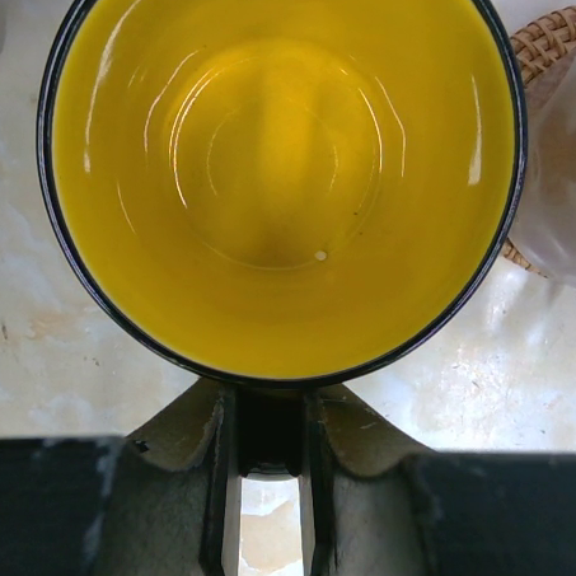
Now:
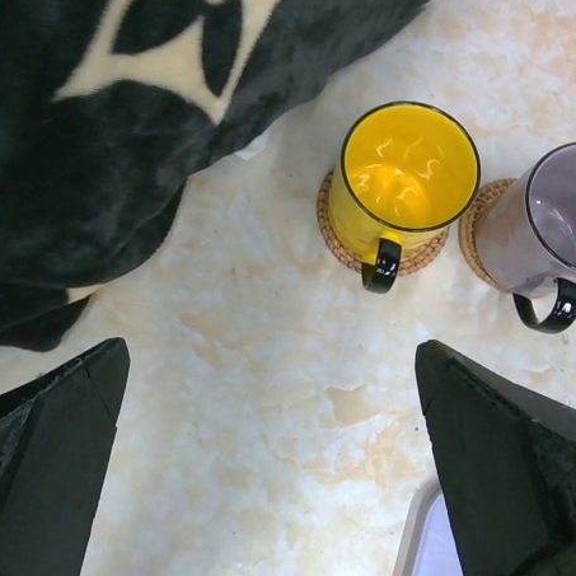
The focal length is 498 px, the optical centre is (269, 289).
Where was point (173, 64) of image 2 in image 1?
out of view
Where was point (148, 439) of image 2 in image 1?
out of view
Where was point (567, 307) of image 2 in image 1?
out of view
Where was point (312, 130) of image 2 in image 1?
out of view
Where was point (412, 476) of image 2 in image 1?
out of view
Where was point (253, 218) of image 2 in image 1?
[17, 215]
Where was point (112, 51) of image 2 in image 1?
out of view
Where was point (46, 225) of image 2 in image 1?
out of view
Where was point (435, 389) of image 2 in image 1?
on the gripper
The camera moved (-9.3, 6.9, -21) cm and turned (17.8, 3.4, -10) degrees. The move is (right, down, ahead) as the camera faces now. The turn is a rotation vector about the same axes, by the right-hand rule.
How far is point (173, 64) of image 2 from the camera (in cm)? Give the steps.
In image 1: out of view, so can't triangulate
Estimated depth ~ 21.9 cm
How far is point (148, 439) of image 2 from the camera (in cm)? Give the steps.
In image 1: out of view, so can't triangulate
Estimated depth ~ 35.8 cm
